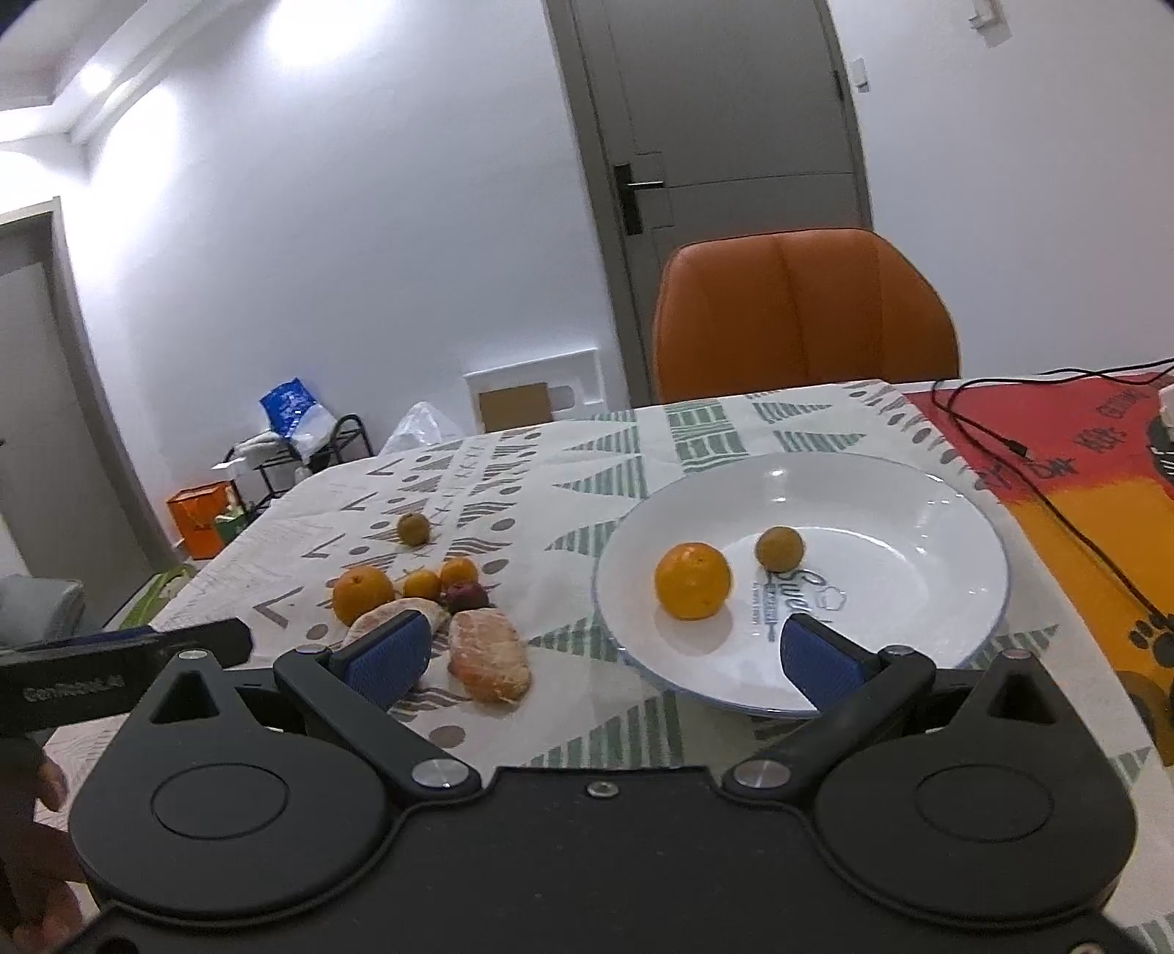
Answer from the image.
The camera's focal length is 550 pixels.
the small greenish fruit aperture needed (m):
0.028
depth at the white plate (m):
0.257
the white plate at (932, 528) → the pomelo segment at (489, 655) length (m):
0.242
